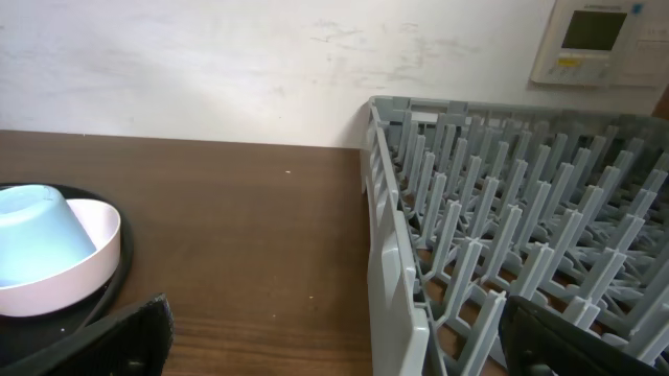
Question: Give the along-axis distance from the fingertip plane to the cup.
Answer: To be level with the cup, the gripper must still advance 14.9 cm.

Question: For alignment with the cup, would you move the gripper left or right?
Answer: Compared with the jaws, the cup is off to the left.

